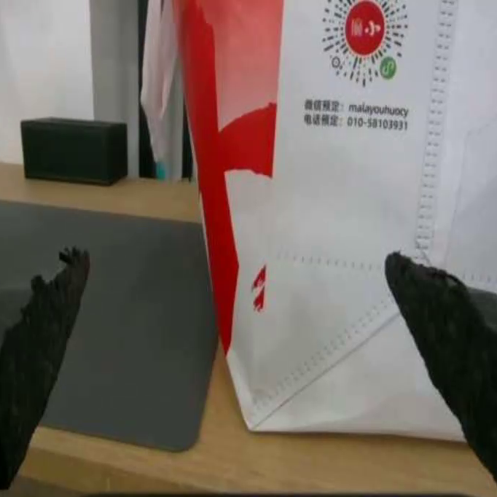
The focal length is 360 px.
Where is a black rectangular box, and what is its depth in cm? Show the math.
Location: (73, 149)
Edges: (21, 147), (127, 155)
Apparent span = √((127 - 21)² + (155 - 147)²) = 106 px
Physical span ≈ 22.9 cm
Depth = focal length × physical span / apparent span = 360 × 22.9 / 106 = 77.8 cm
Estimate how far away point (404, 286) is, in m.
0.11
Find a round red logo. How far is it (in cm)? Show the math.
Location: (365, 33)
Edges: (345, 28), (385, 28)
Apparent span = 385 - 345 = 40 px
Physical span ≈ 2.1 cm
Depth = focal length × physical span / apparent span = 360 × 2.1 / 40 = 18.9 cm
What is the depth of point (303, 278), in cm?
22.0
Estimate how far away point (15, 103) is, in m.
0.90
